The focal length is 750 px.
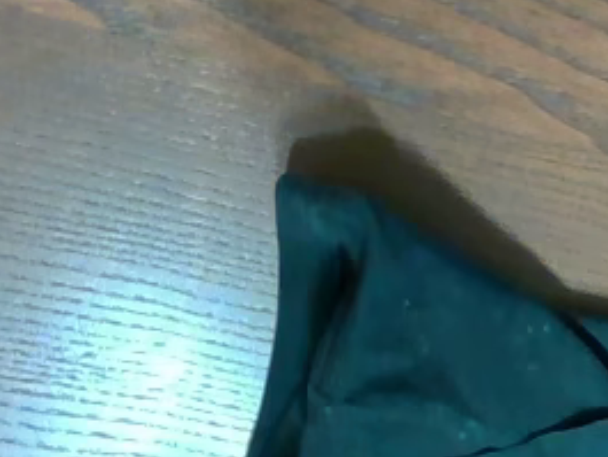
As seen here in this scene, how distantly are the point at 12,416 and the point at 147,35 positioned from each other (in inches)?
5.03

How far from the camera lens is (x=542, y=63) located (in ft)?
0.788

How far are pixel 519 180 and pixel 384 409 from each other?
0.089 meters

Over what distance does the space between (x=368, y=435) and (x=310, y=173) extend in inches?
3.37

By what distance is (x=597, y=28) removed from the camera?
0.238 m

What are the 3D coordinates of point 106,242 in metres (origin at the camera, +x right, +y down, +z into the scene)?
(-0.060, 0.004, 0.250)

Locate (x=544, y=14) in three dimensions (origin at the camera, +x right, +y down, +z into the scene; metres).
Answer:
(0.080, -0.071, 0.238)

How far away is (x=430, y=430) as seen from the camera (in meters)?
0.235

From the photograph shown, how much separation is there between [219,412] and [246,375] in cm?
1.6

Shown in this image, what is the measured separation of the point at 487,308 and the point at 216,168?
0.096 metres

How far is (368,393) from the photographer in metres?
0.233

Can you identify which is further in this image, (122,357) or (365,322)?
(122,357)

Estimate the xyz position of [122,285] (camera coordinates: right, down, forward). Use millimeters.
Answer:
(-56, 18, 252)

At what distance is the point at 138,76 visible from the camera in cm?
24.1

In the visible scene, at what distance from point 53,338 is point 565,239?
171mm

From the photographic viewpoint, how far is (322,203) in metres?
0.227

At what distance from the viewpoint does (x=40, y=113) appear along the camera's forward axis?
0.243 metres

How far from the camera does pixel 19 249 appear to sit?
0.820 feet

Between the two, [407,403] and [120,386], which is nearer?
[407,403]

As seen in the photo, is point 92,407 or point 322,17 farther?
point 92,407

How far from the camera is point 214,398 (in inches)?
10.19
